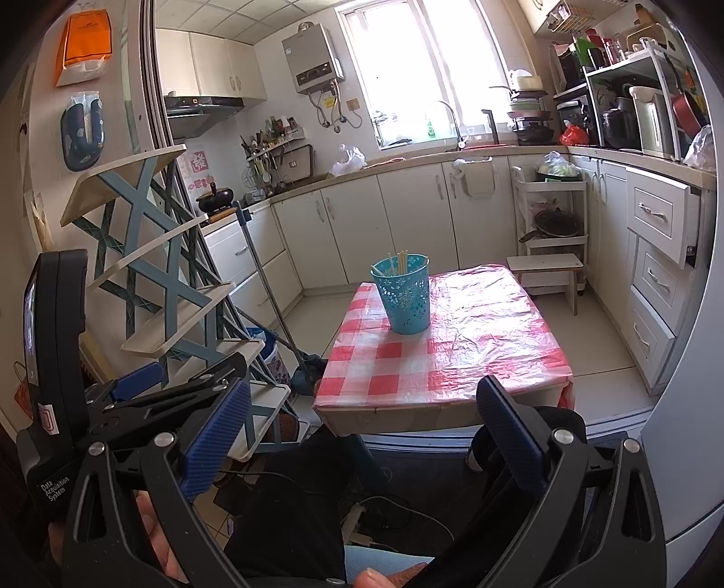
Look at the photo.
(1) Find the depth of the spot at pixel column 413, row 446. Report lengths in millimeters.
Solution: 827 millimeters
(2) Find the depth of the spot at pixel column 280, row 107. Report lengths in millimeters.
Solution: 1817 millimeters
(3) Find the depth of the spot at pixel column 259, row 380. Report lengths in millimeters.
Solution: 778 millimeters
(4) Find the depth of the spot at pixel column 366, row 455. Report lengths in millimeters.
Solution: 635 millimeters
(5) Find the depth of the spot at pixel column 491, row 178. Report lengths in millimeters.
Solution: 1191 millimeters
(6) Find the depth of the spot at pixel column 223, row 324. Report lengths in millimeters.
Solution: 672 millimeters
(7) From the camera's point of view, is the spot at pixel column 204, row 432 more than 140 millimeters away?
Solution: no
